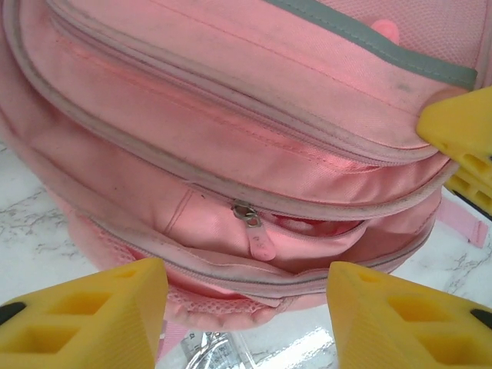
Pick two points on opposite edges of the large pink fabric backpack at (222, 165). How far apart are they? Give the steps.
True size ≈ 19.9 cm
Edge pixels: (28, 165), (455, 165)
Size in pixels = 455 − 28 = 427 px
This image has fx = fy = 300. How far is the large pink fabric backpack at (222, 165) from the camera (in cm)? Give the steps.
Distance from the camera = focal length × true size ÷ size in pixels = 300 × 19.9 ÷ 427 = 14.0 cm
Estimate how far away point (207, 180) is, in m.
0.136
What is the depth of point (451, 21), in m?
0.154
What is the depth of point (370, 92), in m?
0.142
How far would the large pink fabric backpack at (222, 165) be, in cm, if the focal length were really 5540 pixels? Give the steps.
Distance from the camera = focal length × true size ÷ size in pixels = 5540 × 19.9 ÷ 427 = 258.2 cm
